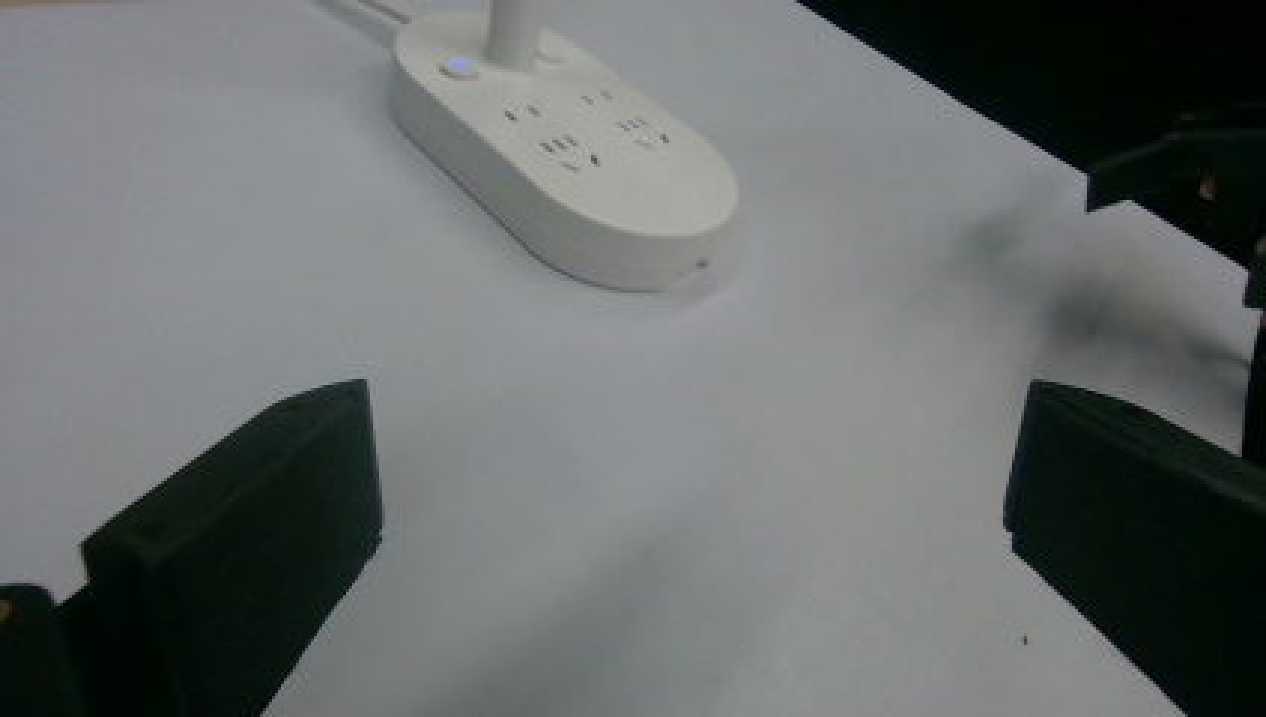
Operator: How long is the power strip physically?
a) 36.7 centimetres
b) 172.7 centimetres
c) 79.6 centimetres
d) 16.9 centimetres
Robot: d)
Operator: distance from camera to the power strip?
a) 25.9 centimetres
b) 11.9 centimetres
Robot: a)
